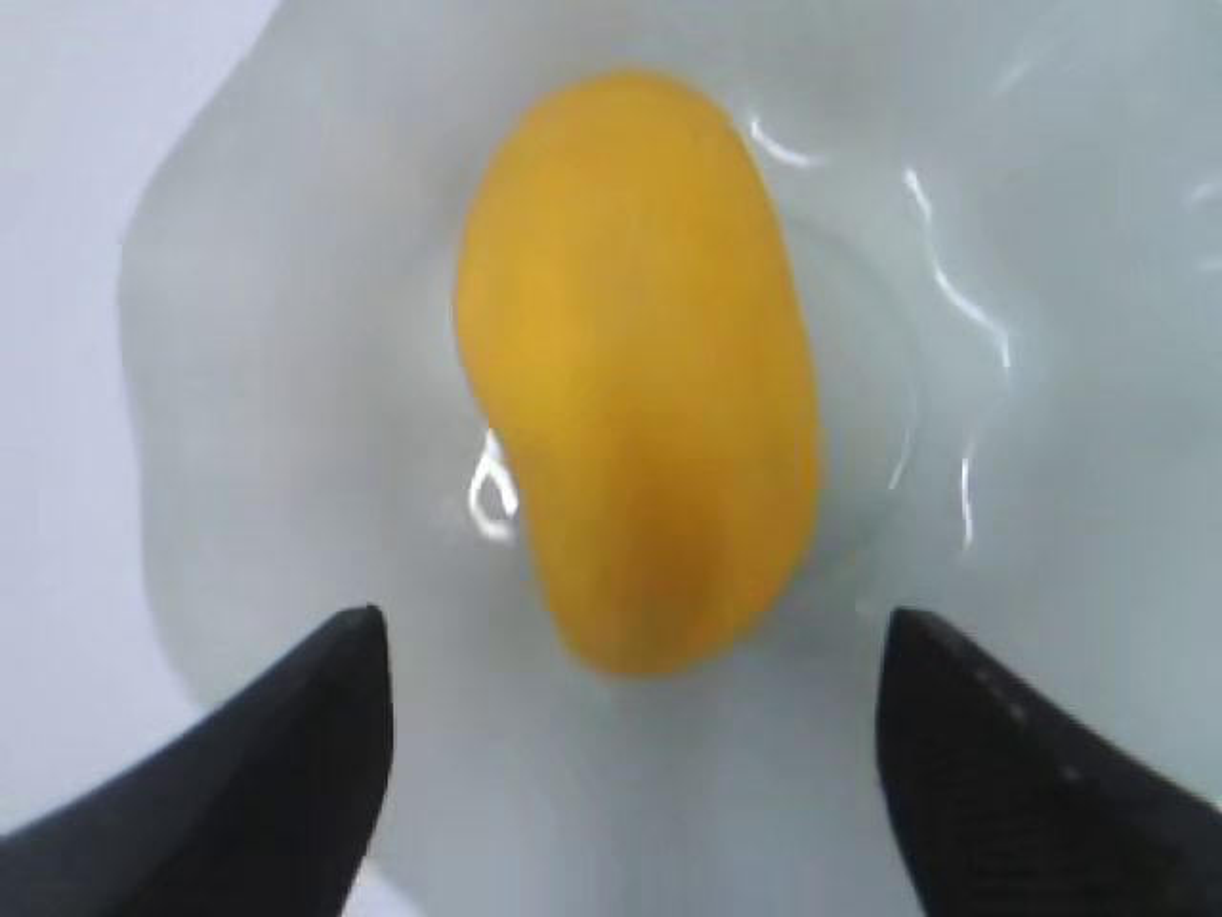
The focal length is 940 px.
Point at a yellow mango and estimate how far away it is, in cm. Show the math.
Position in the image: (631, 333)
Edges: (553, 97), (739, 633)
Size in the image = √((739 − 553)² + (633 − 97)²) = 567 px
True size ≈ 9.4 cm
Depth = focal length × true size ÷ size in the image = 940 × 9.4 ÷ 567 = 15.6 cm
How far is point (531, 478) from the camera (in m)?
0.155
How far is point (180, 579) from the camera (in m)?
0.199
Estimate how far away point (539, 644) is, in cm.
19.6
